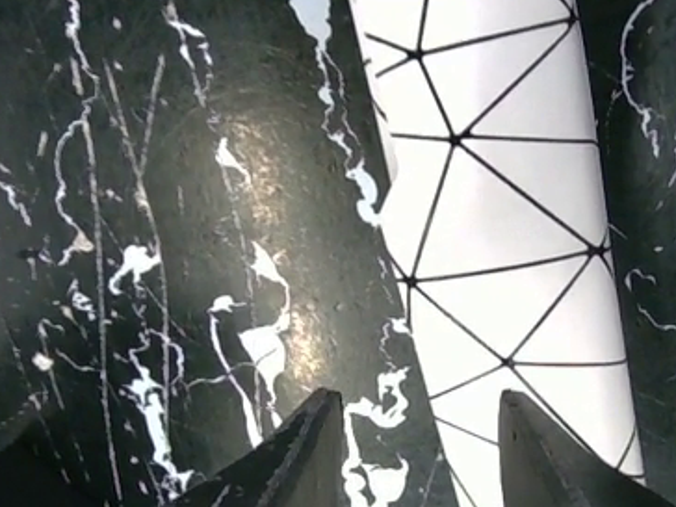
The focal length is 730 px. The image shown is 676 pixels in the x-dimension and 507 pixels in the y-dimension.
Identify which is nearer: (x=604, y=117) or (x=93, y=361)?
(x=604, y=117)

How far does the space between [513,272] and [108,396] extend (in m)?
0.155

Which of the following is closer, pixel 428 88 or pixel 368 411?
pixel 428 88

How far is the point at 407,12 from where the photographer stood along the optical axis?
0.524 feet

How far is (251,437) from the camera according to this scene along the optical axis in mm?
250

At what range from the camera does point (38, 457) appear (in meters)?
0.275

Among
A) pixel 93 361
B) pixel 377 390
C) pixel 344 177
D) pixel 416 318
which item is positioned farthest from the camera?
pixel 93 361

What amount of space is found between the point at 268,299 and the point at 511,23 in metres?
0.115

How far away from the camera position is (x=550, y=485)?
91 millimetres

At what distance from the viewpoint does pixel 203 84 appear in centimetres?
21.4

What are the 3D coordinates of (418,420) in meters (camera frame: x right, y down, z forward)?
(0.026, 0.055, 0.234)

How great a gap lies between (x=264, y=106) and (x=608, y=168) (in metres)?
0.097

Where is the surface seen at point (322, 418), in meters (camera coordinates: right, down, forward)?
(-0.003, 0.029, 0.125)

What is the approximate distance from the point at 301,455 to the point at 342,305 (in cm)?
12.0

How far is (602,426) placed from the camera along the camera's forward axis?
7.13 inches

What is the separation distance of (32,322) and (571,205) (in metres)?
0.182

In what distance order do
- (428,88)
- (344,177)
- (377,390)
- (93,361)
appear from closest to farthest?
(428,88)
(344,177)
(377,390)
(93,361)

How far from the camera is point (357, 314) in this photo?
226mm

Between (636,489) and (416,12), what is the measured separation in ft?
0.363

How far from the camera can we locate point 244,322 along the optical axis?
0.236m

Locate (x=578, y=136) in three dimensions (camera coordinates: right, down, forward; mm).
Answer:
(54, -27, 162)

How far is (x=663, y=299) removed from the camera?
20.2 centimetres

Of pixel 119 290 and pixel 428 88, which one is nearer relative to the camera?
pixel 428 88
